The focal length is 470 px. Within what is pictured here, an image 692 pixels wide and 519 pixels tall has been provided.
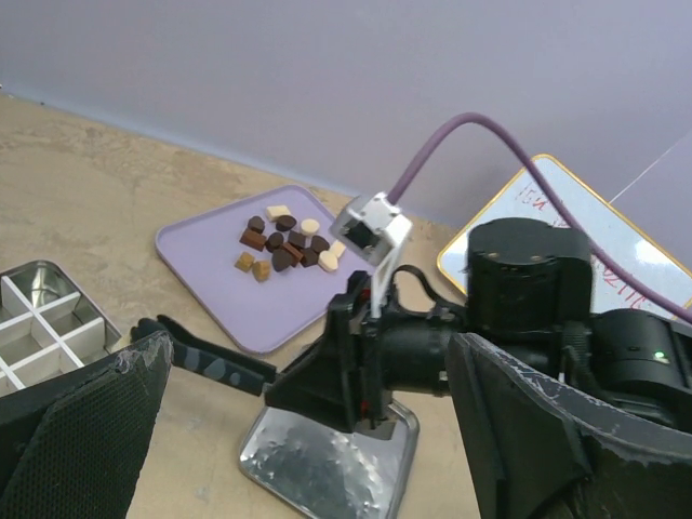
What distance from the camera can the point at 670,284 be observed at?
757mm

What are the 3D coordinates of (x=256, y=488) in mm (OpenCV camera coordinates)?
(-90, 231, 463)

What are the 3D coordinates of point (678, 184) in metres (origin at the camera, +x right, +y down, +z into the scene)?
(0.640, -0.144, 0.891)

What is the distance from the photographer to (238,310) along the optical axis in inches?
23.22

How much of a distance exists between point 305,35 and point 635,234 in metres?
0.62

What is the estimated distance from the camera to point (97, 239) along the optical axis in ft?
1.84

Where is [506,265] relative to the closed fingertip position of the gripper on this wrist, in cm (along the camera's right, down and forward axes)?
(9.6, -2.3, 10.5)

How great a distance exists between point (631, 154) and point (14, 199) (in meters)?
1.04

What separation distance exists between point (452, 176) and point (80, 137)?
632 mm

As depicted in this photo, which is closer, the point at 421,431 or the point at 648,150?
the point at 421,431

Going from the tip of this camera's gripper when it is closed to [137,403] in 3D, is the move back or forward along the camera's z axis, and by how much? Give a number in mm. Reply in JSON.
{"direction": "back", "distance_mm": 27}

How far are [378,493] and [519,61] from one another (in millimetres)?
668

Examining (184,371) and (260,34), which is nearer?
(184,371)

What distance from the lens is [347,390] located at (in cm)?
31.8

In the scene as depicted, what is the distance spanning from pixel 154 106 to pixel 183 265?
286 millimetres

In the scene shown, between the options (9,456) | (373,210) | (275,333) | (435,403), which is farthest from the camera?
(435,403)

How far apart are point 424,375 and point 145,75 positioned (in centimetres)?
61.6

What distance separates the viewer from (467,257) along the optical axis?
10.81 inches

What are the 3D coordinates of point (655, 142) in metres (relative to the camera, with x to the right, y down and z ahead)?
(0.610, -0.230, 0.912)

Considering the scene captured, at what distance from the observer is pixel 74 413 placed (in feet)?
0.30

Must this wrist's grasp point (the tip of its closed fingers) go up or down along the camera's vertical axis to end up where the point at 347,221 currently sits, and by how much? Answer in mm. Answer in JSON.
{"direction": "up", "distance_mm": 51}

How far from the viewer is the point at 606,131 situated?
0.87 m

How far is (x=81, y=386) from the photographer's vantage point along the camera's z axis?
0.10 meters

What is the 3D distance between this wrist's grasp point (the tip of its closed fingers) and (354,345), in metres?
0.16

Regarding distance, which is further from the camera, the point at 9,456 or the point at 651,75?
the point at 651,75

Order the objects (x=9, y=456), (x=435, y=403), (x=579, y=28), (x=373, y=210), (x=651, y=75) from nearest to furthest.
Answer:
(x=9, y=456) < (x=373, y=210) < (x=435, y=403) < (x=579, y=28) < (x=651, y=75)

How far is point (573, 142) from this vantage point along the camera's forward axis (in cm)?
87.9
